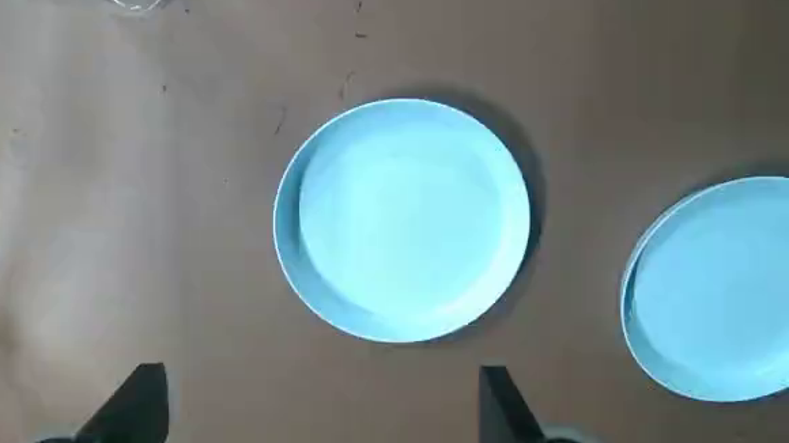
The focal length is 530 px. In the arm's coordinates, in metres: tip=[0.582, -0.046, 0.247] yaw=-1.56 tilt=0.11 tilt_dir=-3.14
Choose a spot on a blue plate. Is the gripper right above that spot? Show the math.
Blue plate: at (400, 227)
Going straight down, the gripper lands at: (345, 185)
Gap right in the picture ≈ 0.042 m
Gap up in the picture ≈ -0.033 m
Picture right, in the arm's axes = (cos(yaw), sin(yaw)) = (cos(-1.56), sin(-1.56)) = (0.011, -1.000)
Picture up, in the arm's axes = (-sin(yaw), cos(yaw)) = (1.000, 0.011)
Move = gap right × picture right + gap up × picture up = 0.042 × (0.011, -1.000) + (-0.033) × (1.000, 0.011) = (-0.033, -0.042) m
Target = tip + move = (0.582, -0.046) + (-0.033, -0.042) = (0.549, -0.088) m
Length of the move = √((-0.033)² + (-0.042)²) = 0.053 m
Lined up (within 0.02 m)? 0.053 ≥ 0.02, so no
